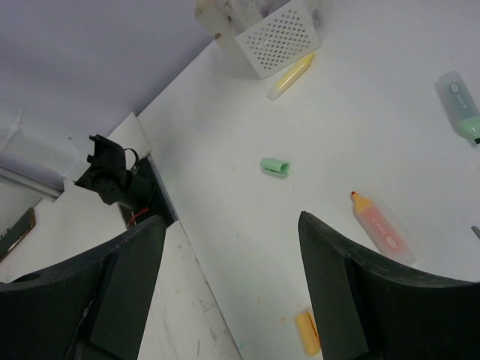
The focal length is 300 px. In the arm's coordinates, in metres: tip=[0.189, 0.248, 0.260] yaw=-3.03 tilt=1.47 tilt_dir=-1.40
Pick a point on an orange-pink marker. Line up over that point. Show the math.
Orange-pink marker: at (377, 226)
Going straight down, the gripper lands at: (346, 303)
Offset right in the picture ≈ 0.053 m
Offset up in the picture ≈ 0.072 m
Picture right, in the arm's axes = (cos(yaw), sin(yaw)) = (cos(-3.03), sin(-3.03)) = (-0.994, -0.111)
Picture up, in the arm's axes = (-sin(yaw), cos(yaw)) = (0.111, -0.994)
Move = offset right · picture right + offset up · picture up = 0.053 · (-0.994, -0.111) + 0.072 · (0.111, -0.994) = (-0.045, -0.077) m
Target = tip + move = (0.189, 0.248) + (-0.045, -0.077) = (0.144, 0.171) m
Distance to move = √((-0.045)² + (-0.077)²) = 0.089 m
Lined up to begin with (within 0.02 m)? 0.089 ≥ 0.02, so no
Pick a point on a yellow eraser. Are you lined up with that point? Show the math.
Yellow eraser: at (305, 320)
Going straight down, the gripper lands at: (346, 303)
Offset right in the picture ≈ -0.044 m
Offset up in the picture ≈ -0.015 m
Picture right, in the arm's axes = (cos(yaw), sin(yaw)) = (cos(-3.03), sin(-3.03)) = (-0.994, -0.111)
Picture up, in the arm's axes = (-sin(yaw), cos(yaw)) = (0.111, -0.994)
Move = offset right · picture right + offset up · picture up = -0.044 · (-0.994, -0.111) + (-0.015) · (0.111, -0.994) = (0.042, 0.020) m
Target = tip + move = (0.189, 0.248) + (0.042, 0.020) = (0.231, 0.268) m
Distance to move = √(0.042² + 0.020²) = 0.047 m
Lined up (within 0.02 m)? 0.047 ≥ 0.02, so no
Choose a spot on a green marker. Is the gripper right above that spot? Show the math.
Green marker: at (460, 106)
Going straight down, the gripper lands at: (346, 303)
Offset right in the picture ≈ 0.174 m
Offset up in the picture ≈ 0.189 m
Picture right, in the arm's axes = (cos(yaw), sin(yaw)) = (cos(-3.03), sin(-3.03)) = (-0.994, -0.111)
Picture up, in the arm's axes = (-sin(yaw), cos(yaw)) = (0.111, -0.994)
Move = offset right · picture right + offset up · picture up = 0.174 · (-0.994, -0.111) + 0.189 · (0.111, -0.994) = (-0.152, -0.207) m
Target = tip + move = (0.189, 0.248) + (-0.152, -0.207) = (0.037, 0.041) m
Distance to move = √((-0.152)² + (-0.207)²) = 0.257 m
Lined up (within 0.02 m)? 0.257 ≥ 0.02, so no
